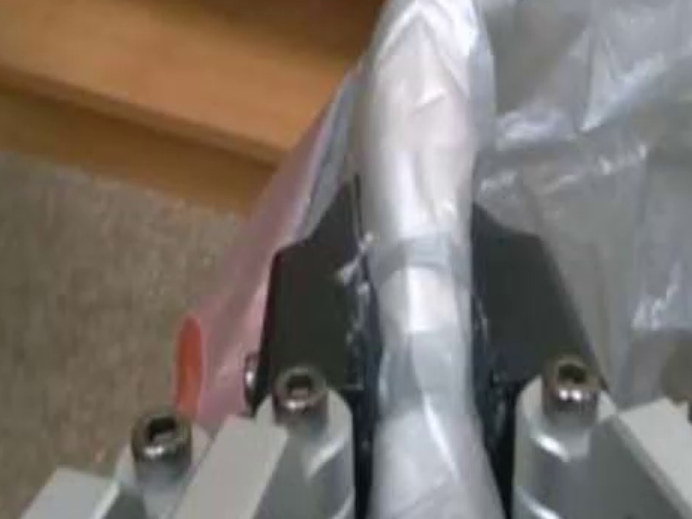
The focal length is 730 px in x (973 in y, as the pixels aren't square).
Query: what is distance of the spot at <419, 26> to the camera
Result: It's 13.6 cm away.
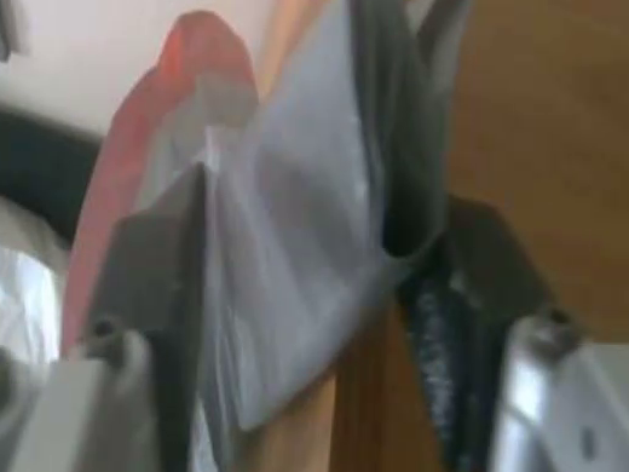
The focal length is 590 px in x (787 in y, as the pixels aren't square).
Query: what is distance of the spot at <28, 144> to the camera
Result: It's 62.2 cm away.
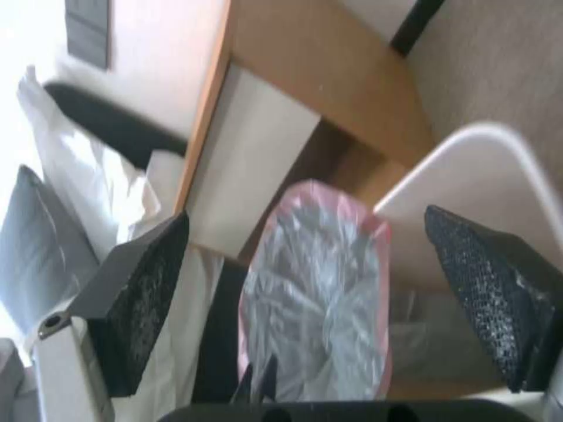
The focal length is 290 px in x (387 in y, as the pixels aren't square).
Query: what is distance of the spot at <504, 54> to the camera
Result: It's 50.1 cm away.
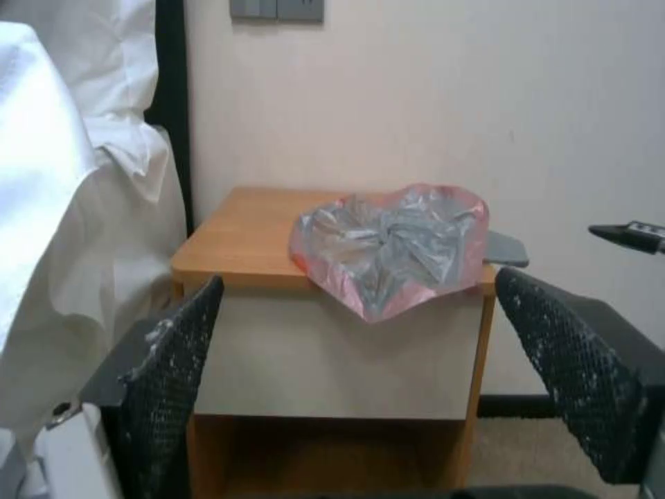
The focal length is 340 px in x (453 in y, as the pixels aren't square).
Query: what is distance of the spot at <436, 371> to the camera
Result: It's 45.2 cm away.
